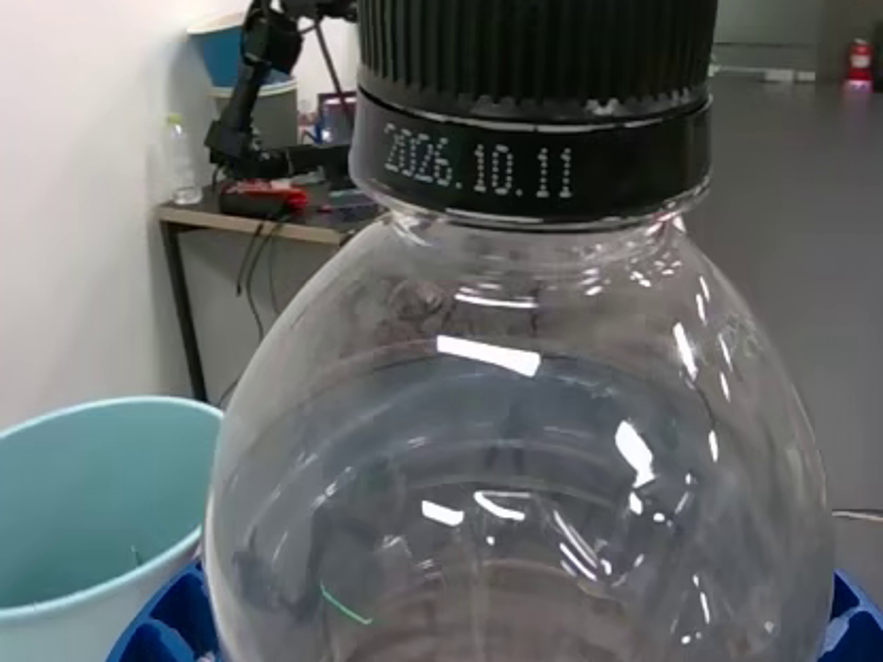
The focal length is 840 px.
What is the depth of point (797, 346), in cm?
263.1
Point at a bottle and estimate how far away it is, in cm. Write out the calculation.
Location: (181, 172)
Edges: (172, 113), (188, 205)
Span in pixels = sqrt((188 - 172)^2 + (205 - 113)^2) = 93 px
Physical span ≈ 20.8 cm
Distance from the camera = focal length * physical span / span in pixels = 840 * 20.8 / 93 = 187.9 cm
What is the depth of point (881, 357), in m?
2.547
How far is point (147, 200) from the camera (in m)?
1.829
